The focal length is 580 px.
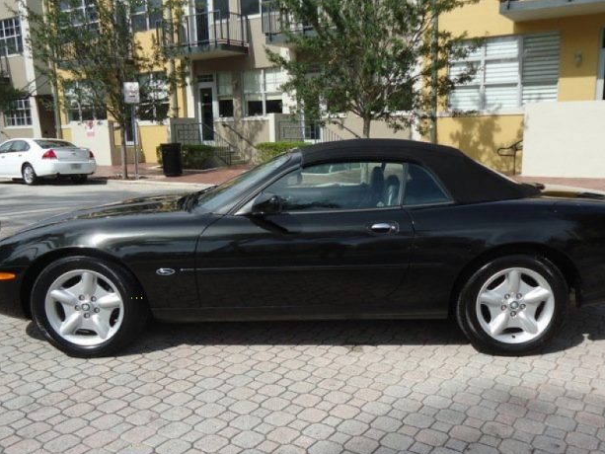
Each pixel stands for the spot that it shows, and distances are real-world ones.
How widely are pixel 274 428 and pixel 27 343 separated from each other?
94.7 inches

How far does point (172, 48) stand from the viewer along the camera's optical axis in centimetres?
2048

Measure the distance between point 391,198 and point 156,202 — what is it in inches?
78.0

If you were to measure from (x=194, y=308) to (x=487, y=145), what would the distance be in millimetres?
15381

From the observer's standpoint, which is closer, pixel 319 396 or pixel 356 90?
pixel 319 396

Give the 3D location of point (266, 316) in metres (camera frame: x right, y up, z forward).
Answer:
(-0.25, -0.63, 4.08)

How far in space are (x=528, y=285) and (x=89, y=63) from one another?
18.5 m

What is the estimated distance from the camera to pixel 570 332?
4452 mm

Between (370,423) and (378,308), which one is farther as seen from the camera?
(378,308)

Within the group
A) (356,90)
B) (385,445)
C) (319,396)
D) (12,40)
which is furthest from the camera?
(12,40)

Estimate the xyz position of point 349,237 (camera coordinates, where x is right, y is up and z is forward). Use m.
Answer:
(0.32, -0.07, 3.93)

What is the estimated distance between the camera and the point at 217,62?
965 inches

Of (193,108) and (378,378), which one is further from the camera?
(193,108)

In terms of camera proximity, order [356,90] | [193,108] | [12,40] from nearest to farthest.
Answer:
[356,90] < [193,108] < [12,40]

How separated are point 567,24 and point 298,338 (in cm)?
1540

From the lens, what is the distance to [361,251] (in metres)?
3.92

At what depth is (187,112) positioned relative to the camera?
25.4 meters

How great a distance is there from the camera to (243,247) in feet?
13.0

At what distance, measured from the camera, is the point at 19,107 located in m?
32.8

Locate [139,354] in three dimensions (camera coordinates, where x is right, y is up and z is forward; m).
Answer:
(-1.17, -0.92, 4.19)

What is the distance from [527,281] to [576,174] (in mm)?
12986

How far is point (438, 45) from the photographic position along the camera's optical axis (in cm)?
1432

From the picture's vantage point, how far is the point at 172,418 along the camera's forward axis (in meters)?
3.26
